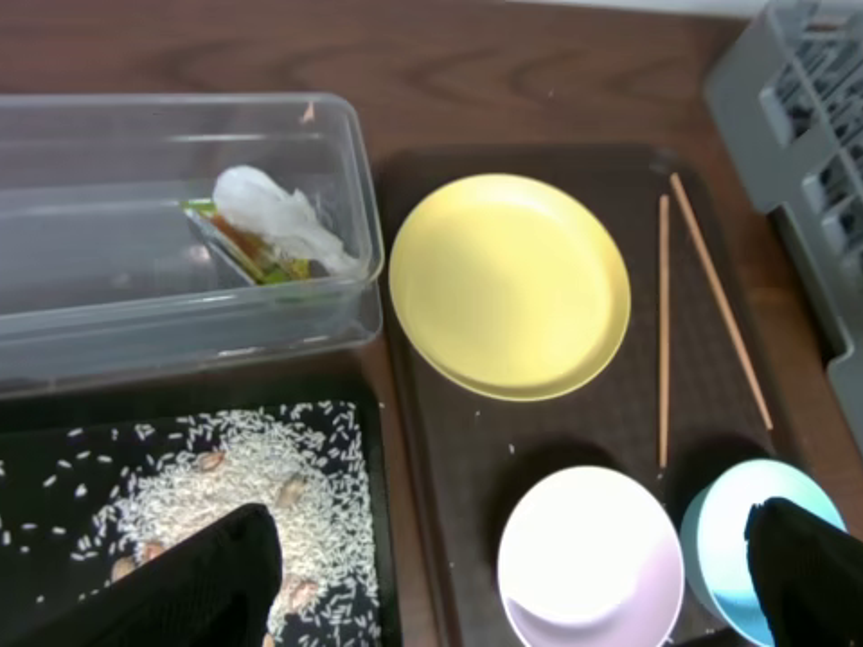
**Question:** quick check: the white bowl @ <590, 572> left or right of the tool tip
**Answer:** My answer: right.

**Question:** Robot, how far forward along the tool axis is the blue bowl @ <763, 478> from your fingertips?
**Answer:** 25.5 cm.

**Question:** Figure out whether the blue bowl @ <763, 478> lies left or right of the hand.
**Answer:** Pretty sure it's right.

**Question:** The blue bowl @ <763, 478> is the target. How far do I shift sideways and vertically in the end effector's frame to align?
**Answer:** Go 18.1 cm to the right and 21.0 cm down.

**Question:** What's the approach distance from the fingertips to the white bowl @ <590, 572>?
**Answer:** About 20.6 cm along the axis.

